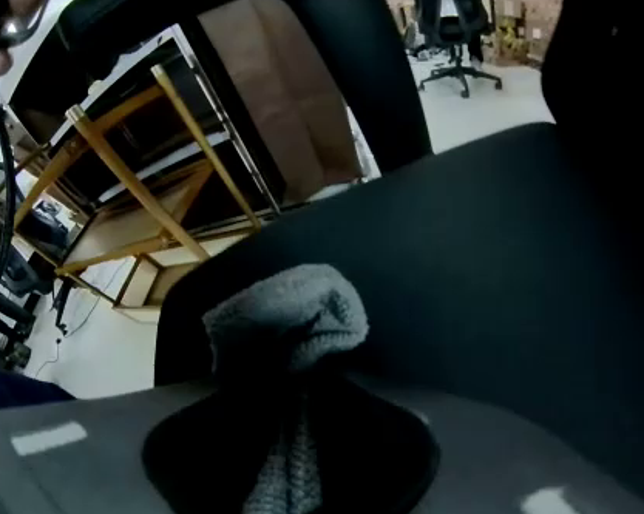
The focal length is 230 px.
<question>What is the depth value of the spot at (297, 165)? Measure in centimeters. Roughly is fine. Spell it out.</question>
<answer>sixty-seven centimetres</answer>
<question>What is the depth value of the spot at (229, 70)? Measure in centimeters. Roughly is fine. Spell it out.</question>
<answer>forty-two centimetres</answer>
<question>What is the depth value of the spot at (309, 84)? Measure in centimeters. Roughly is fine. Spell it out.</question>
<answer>fifty centimetres</answer>
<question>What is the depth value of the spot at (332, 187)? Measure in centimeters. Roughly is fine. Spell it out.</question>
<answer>seventy-eight centimetres</answer>
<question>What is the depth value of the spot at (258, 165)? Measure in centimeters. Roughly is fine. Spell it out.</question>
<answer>sixty-three centimetres</answer>
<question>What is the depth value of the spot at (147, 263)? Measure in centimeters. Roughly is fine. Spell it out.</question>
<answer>ninety-four centimetres</answer>
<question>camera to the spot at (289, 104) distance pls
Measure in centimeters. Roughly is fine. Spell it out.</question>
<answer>fifty-four centimetres</answer>
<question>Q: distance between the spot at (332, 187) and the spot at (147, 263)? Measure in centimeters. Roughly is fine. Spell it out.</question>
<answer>ninety-two centimetres</answer>
